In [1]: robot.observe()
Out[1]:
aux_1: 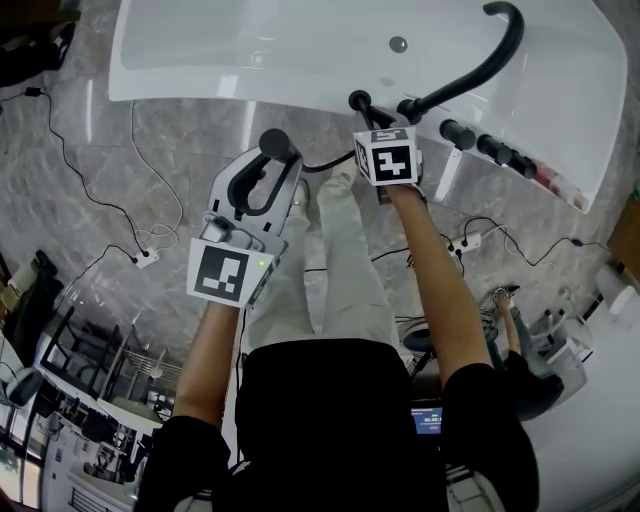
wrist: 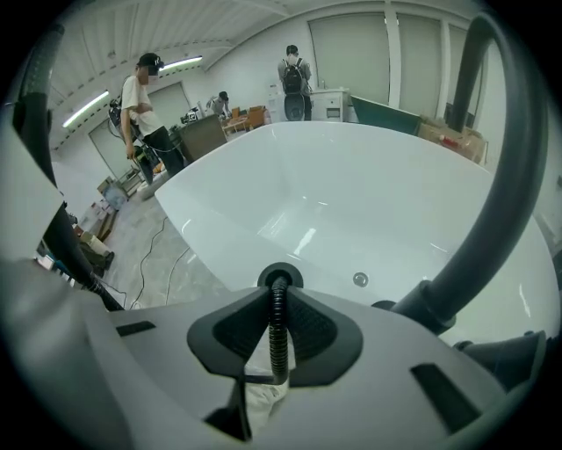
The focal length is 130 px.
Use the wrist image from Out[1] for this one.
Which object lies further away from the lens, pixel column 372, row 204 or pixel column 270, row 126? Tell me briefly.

Pixel column 270, row 126 is deeper.

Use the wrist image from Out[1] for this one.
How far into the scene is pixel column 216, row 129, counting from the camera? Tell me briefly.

Maybe 47.6 inches.

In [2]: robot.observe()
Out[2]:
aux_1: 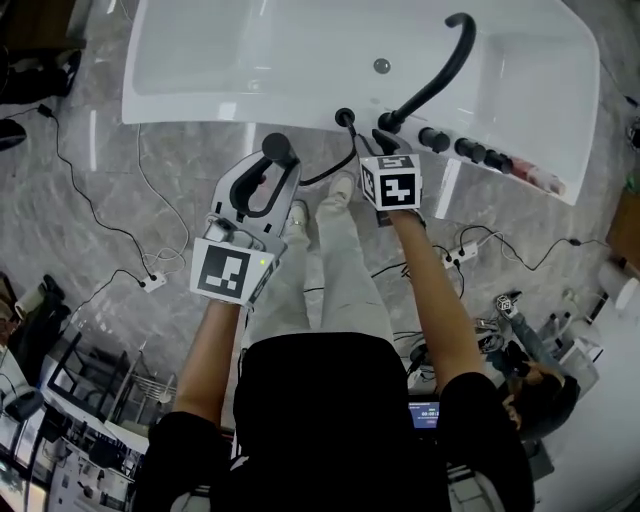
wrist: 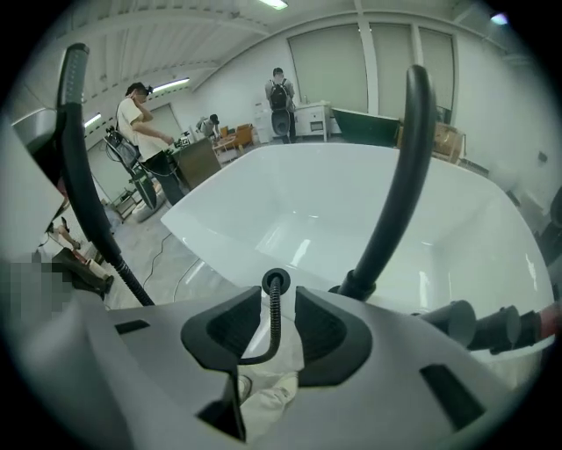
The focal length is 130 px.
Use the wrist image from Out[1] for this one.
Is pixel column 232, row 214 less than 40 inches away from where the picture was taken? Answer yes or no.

Yes.

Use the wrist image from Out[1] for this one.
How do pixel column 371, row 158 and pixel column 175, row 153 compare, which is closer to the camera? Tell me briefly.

Pretty sure it's pixel column 371, row 158.

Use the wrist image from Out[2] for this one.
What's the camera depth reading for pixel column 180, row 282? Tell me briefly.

Looks like 35.2 inches.

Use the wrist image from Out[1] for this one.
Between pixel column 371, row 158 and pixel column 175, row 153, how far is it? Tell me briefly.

Best guess: 60.8 inches.

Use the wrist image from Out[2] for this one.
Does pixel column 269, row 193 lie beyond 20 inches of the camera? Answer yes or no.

Yes.

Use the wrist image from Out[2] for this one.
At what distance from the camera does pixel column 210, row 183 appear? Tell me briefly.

Approximately 24.0 inches.

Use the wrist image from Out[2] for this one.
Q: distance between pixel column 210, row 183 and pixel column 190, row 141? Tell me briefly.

Close to 50.7 inches.

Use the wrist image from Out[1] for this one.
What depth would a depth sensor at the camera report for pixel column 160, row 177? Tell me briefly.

I'd estimate 80.3 inches.

